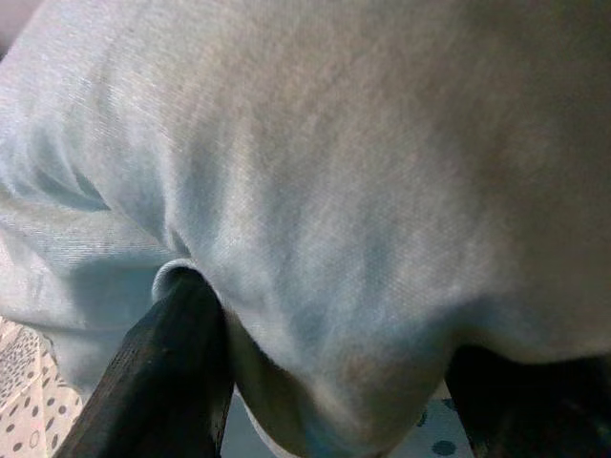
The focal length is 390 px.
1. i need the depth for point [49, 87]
7.5 cm.
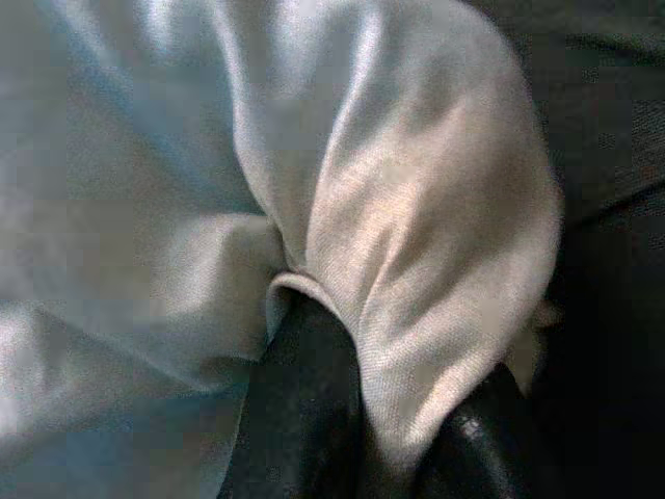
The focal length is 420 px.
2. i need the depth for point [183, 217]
7.6 cm.
